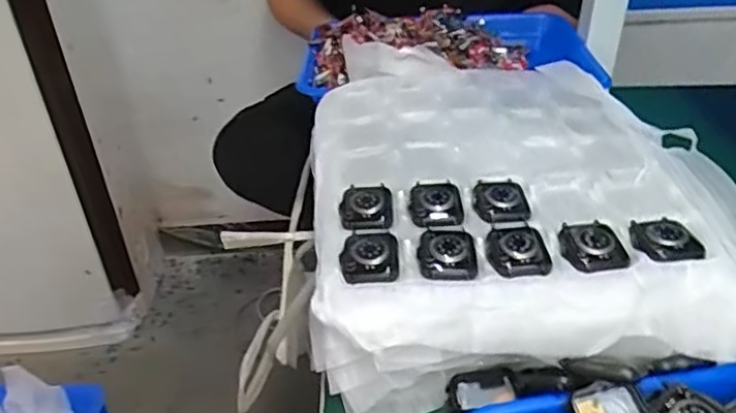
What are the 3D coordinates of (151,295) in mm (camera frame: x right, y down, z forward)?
(-565, 233, 1599)

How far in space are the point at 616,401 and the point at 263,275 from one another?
134.4 centimetres

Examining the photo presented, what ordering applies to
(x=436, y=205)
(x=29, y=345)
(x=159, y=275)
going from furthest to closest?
(x=159, y=275) → (x=29, y=345) → (x=436, y=205)

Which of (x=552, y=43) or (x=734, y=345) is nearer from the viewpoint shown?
(x=734, y=345)

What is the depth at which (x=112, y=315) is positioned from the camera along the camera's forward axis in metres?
1.404

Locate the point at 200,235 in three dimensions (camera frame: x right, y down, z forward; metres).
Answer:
(-0.446, 0.078, 1.626)

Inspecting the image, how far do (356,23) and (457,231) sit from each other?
38.9 centimetres

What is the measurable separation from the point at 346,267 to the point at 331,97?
245 millimetres

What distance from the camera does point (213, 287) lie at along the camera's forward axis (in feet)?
5.208

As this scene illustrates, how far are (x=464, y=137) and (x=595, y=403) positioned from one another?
0.239m

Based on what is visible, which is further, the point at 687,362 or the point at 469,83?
the point at 469,83

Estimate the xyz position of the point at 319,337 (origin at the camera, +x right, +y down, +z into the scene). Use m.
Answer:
(-0.031, 0.083, 0.390)

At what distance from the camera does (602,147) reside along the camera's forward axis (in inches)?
19.45

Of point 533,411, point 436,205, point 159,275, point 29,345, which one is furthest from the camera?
point 159,275

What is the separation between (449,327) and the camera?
36.5cm

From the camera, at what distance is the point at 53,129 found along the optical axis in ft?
4.107

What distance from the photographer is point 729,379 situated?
1.236 feet

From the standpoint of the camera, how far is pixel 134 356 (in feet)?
4.795

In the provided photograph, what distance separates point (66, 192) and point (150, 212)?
0.328 meters

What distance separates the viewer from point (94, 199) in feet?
4.335

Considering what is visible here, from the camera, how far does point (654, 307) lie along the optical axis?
1.178 feet

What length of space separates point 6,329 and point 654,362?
141.3cm

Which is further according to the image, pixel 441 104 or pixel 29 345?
pixel 29 345
